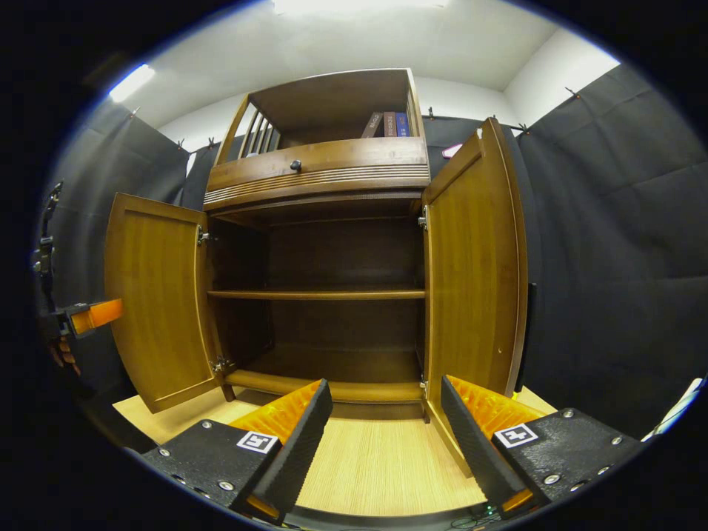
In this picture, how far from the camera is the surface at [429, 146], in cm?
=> Roughly 101.7 cm.
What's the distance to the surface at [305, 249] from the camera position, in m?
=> Roughly 0.863 m.
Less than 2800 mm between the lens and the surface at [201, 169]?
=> Yes.
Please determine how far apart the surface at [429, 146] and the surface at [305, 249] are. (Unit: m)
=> Roughly 0.846 m.
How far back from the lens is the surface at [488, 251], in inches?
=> Roughly 8.5 in.
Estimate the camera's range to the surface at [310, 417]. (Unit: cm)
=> Roughly 10.1 cm.
